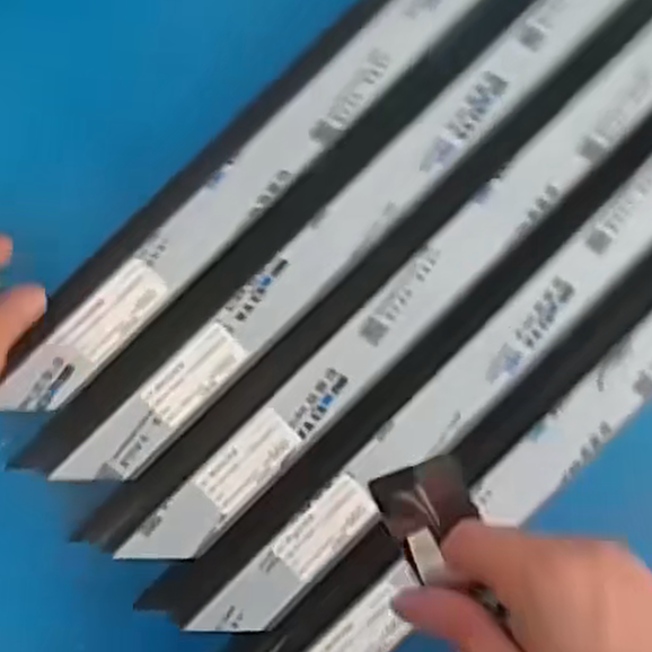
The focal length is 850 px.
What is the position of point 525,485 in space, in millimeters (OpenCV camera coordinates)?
(128, 105, 590)

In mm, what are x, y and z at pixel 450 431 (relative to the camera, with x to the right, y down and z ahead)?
(79, 69, 579)

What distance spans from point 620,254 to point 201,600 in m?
0.36

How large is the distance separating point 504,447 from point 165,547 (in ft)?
0.76

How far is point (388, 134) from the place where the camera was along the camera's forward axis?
1.911 feet

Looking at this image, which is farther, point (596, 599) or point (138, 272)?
point (138, 272)

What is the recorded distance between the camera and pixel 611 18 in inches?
24.11

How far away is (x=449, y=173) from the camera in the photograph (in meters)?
0.59

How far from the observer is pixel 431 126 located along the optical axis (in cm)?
58.8

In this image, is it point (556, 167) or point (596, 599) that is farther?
point (556, 167)

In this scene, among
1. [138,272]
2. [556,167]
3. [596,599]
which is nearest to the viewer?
[596,599]

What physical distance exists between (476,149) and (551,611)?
355mm

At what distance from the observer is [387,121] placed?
58.2cm

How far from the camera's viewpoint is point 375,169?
57.9 cm

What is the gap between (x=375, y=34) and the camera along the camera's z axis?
58.8 centimetres

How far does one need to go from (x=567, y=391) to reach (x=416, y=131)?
0.20 m

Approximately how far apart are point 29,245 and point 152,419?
269 mm

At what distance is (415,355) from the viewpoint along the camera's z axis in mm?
578

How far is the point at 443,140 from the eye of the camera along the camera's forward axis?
589 mm

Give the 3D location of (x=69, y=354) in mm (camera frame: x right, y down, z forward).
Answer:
(-168, 19, 536)

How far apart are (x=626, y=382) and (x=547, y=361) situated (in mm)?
55

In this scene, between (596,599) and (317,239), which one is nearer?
(596,599)

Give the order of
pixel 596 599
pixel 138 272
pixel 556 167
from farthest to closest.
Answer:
pixel 556 167, pixel 138 272, pixel 596 599
